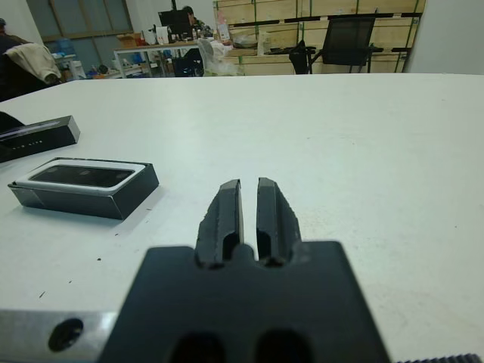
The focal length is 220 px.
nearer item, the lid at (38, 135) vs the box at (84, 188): box
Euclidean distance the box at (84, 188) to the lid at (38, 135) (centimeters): 19.1
